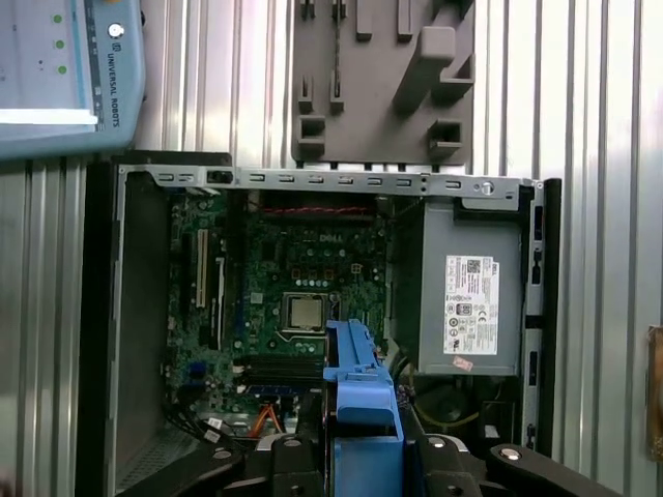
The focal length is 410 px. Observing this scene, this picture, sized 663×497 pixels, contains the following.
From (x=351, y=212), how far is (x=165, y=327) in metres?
0.268

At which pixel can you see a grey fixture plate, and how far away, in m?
(383, 74), 0.471 m

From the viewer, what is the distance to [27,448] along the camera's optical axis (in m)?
0.476

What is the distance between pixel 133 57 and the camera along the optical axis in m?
0.435

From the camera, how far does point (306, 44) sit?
47.1 cm

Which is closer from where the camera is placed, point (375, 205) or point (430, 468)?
point (430, 468)

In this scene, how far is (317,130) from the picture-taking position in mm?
458

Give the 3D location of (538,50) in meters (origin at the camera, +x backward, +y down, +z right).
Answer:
(-0.483, -0.242, 0.246)

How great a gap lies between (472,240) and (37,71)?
490 millimetres

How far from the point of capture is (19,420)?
1.560ft

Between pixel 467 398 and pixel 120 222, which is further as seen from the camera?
pixel 467 398

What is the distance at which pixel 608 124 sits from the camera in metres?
0.482

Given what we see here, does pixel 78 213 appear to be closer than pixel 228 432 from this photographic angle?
No

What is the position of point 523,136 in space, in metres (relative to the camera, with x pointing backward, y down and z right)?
(-0.481, -0.138, 0.227)

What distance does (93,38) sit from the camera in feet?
1.439

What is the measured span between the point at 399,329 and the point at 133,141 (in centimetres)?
37.0

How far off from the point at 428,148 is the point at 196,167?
277 millimetres

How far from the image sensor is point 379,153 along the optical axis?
47.3 cm

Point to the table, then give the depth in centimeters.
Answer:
(612, 103), 48.3 centimeters
